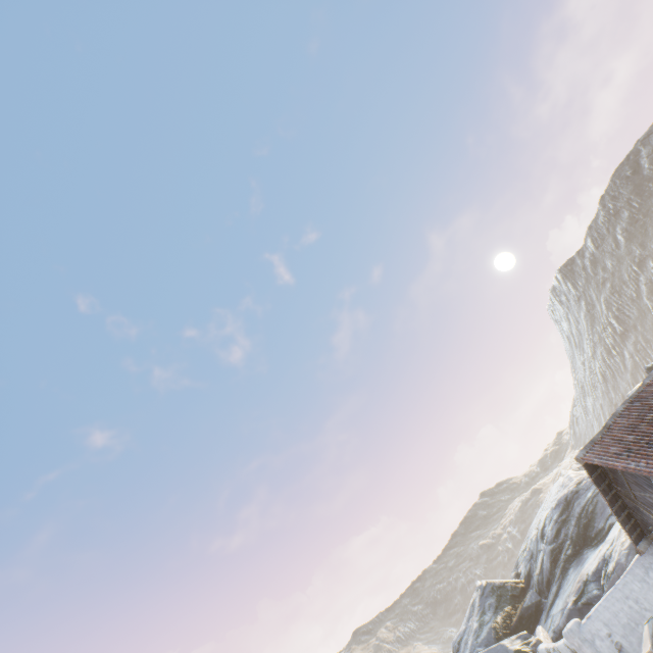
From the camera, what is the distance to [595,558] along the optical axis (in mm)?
19500

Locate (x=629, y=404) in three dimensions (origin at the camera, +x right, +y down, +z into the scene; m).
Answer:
(12.31, 3.18, 13.29)

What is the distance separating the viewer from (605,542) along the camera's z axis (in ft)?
65.4

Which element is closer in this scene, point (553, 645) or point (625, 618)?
point (625, 618)

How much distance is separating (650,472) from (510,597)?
22.3 m

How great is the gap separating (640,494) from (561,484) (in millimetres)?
20682

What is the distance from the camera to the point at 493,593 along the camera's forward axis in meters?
25.3

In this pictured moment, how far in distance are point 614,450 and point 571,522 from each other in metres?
17.8

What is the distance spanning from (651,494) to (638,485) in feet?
1.27

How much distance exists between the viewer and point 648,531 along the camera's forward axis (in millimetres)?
12281

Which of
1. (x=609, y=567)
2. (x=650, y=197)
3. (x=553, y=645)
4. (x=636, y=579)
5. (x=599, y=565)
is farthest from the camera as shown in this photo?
(x=650, y=197)

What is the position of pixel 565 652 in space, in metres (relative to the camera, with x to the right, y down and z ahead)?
(9.46, 12.89, 12.91)

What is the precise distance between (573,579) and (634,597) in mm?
11693

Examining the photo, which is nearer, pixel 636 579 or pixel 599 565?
pixel 636 579

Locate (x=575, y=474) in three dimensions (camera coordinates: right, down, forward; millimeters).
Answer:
(21095, 12554, 27609)

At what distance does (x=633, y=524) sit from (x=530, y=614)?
16.2 m

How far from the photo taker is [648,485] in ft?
36.9

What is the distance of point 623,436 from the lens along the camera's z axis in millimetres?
12047

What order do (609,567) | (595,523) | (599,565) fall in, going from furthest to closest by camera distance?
(595,523) → (599,565) → (609,567)

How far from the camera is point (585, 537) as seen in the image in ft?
75.4

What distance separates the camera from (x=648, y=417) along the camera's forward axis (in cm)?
1213

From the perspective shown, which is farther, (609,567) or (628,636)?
(609,567)

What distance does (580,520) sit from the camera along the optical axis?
2366cm
